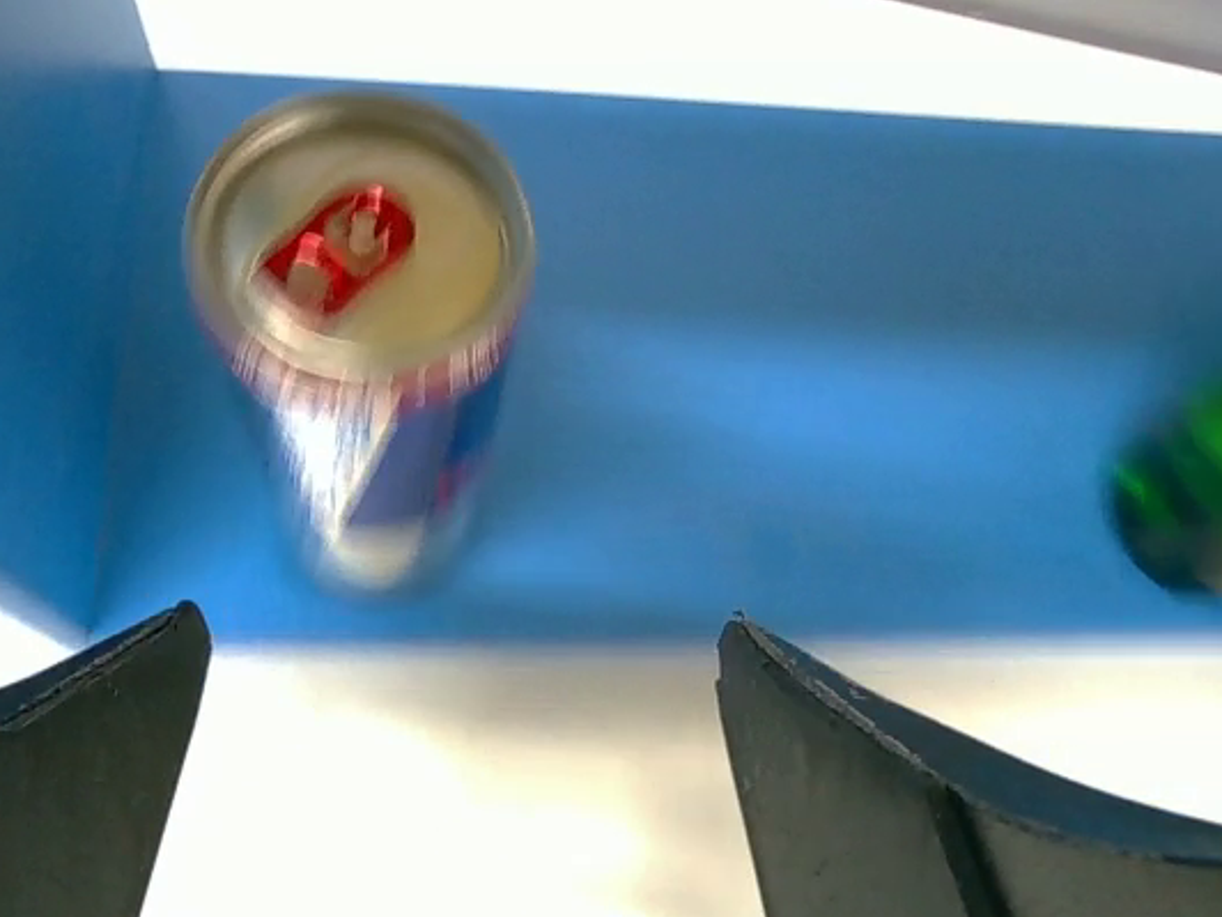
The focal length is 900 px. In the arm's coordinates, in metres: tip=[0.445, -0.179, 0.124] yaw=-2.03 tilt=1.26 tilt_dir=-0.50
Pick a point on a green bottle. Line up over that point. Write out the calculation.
Green bottle: at (1174, 476)
Spot straight below the gripper: (421, 737)
Offset right in the image ≈ 0.229 m
Offset up in the image ≈ 0.082 m
Image right, in the arm's axes = (cos(yaw), sin(yaw)) = (cos(-2.03), sin(-2.03)) = (-0.443, -0.896)
Image up, in the arm's axes = (-sin(yaw), cos(yaw)) = (0.896, -0.443)
Move = offset right · image right + offset up · image up = 0.229 · (-0.443, -0.896) + 0.082 · (0.896, -0.443) = (-0.028, -0.242) m
New position = tip + move = (0.445, -0.179) + (-0.028, -0.242) = (0.417, -0.421) m
Distance to move = √((-0.028)² + (-0.242)²) = 0.244 m
Lined up before the move (within 0.02 m)? 0.244 ≥ 0.02, so no
